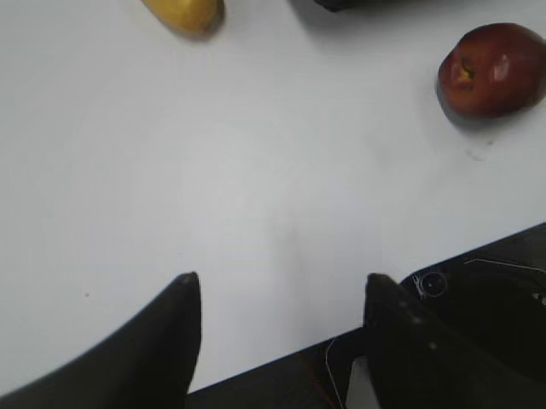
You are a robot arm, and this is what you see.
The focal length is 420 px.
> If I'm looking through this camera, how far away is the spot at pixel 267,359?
32.3 centimeters.
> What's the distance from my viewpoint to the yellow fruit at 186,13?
34.8 centimeters.
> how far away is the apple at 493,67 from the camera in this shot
29.5 centimeters.
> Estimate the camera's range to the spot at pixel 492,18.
36.5 centimeters.
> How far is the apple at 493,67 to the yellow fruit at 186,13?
23.9 centimeters.
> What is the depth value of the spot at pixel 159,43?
37.6 centimeters.
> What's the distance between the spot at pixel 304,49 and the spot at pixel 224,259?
19.3 centimeters.
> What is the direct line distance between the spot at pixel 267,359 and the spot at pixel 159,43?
28.3 centimeters.
